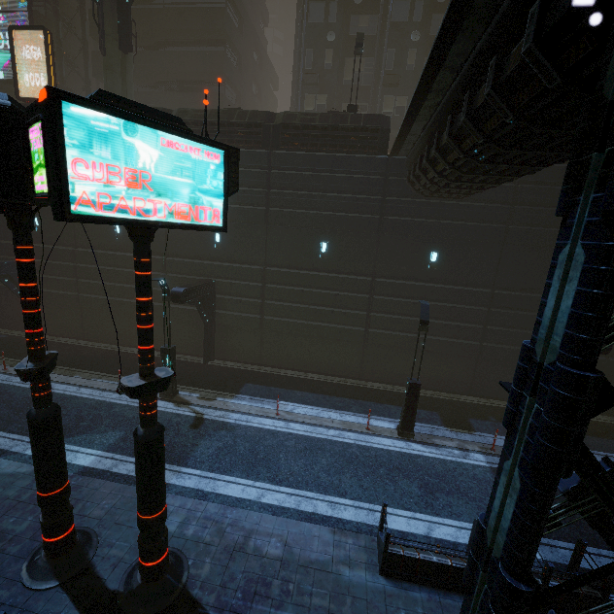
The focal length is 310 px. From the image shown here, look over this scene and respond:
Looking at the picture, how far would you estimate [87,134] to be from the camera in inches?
157

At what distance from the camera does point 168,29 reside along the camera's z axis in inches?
997

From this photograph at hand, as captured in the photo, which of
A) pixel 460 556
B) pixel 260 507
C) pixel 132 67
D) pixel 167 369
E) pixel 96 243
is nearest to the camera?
pixel 167 369

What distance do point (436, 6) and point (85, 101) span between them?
2978cm

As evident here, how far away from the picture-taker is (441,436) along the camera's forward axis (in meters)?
13.3

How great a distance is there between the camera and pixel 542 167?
795 centimetres

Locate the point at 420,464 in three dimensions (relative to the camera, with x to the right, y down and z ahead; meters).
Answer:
(4.18, 5.83, 11.48)

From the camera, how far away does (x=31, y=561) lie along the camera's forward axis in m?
7.11

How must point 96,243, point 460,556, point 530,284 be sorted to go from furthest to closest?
point 96,243, point 530,284, point 460,556

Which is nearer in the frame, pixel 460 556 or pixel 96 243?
pixel 460 556

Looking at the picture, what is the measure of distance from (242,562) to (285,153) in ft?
53.4

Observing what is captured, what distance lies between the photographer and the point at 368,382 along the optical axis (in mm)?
17743

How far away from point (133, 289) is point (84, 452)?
1051cm

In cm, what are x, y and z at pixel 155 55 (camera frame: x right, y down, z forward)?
(-1258, -2090, 2586)

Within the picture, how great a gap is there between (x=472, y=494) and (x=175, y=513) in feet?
30.6

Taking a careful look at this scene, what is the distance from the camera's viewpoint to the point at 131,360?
17907mm

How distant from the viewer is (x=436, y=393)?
17.1 m

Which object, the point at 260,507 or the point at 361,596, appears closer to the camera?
the point at 361,596

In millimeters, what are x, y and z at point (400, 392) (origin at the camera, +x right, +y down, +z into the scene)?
(5101, 4630, 16919)

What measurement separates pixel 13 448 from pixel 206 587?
869 cm

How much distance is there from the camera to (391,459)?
11.7m

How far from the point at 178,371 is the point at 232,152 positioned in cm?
1429

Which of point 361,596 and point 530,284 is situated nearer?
point 361,596
